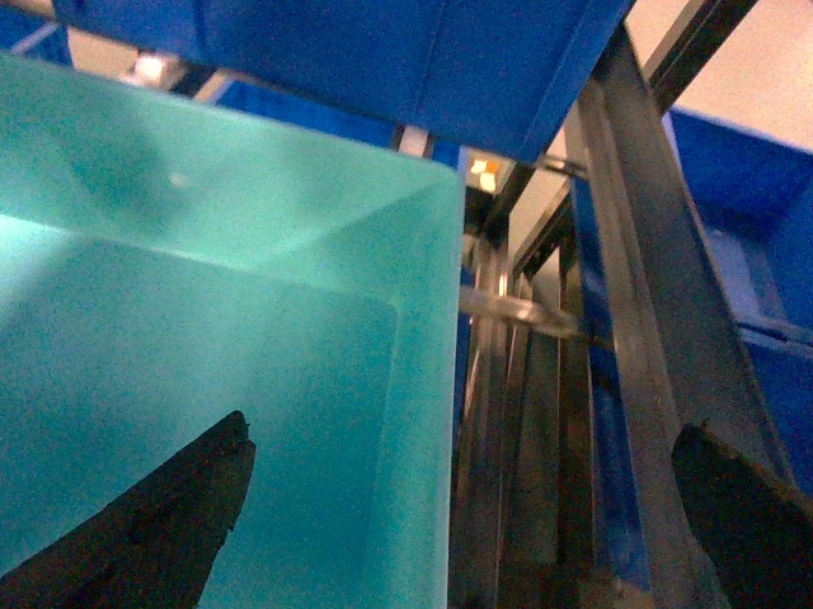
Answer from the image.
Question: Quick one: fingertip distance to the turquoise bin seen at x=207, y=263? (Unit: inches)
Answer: 8.2

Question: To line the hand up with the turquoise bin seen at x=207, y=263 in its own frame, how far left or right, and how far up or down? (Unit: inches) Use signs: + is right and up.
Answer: [-4.7, -1.6]

